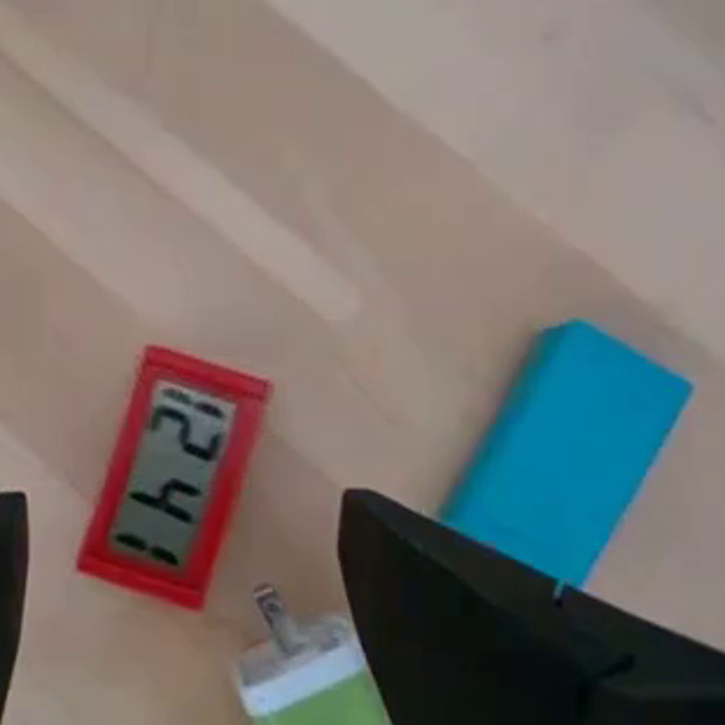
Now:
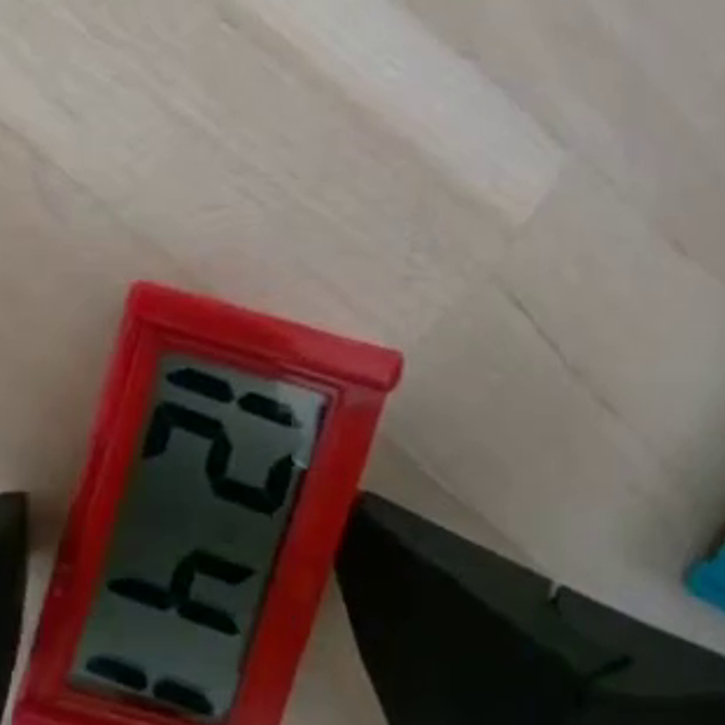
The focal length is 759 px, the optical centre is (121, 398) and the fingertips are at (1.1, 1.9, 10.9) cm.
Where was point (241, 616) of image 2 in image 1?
[194, 514]
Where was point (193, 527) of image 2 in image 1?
[171, 467]
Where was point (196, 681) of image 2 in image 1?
[171, 548]
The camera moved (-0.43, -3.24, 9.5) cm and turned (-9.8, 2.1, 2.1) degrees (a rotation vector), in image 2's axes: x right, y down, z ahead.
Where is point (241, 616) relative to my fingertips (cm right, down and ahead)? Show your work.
In image 1: (194, 514)
Lens distortion: small
Without the rotation = (194, 514) rotated by (9.8, -2.1, -2.1) degrees = (167, 381)
Disparity in y = 381 - 616 = -235 px
Pixels from centre = 381 - 398 = -17 px
Depth = (focal length * move down - pixels from centre * move ahead) / disparity = (759 * (-3.24) - (-17) * 9.5) / (-235) = (-2459.16 - (-161.5)) / (-235) = -2297.66 / (-235) = 9.8 cm
Right of the camera = (x - centre x) * depth / focal length = (241 - 121) * 9.8 / 759 = 1.5 cm
Down from the camera = (y - centre y) * depth / focal length = (616 - 398) * 9.8 / 759 = 2.8 cm
Offset = (right, down, depth) - fingertips = (1.5, 2.8, 9.8) - (1.1, 1.9, 10.9) = (0.4, 0.9, -1.1) cm
If I closed now, would that point be between the fingertips? yes
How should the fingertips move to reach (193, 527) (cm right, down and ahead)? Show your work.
In image 1: (171, 467)
Lens distortion: small
Without the rotation = (171, 467) rotated by (9.8, -2.1, -2.1) degrees = (143, 335)
Disparity in y = 335 - 527 = -192 px
Pixels from centre = 335 - 398 = -63 px
Depth = (focal length * move down - pixels from centre * move ahead) / disparity = (759 * (-3.24) - (-63) * 9.5) / (-192) = (-2459.16 - (-598.5)) / (-192) = -1860.66 / (-192) = 9.7 cm
Right of the camera = (x - centre x) * depth / focal length = (193 - 121) * 9.7 / 759 = 0.9 cm
Down from the camera = (y - centre y) * depth / focal length = (527 - 398) * 9.7 / 759 = 1.6 cm
Offset = (right, down, depth) - fingertips = (0.9, 1.6, 9.7) - (1.1, 1.9, 10.9) = (-0.2, -0.3, -1.2) cm
If I closed now, would that point be between the fingertips? yes
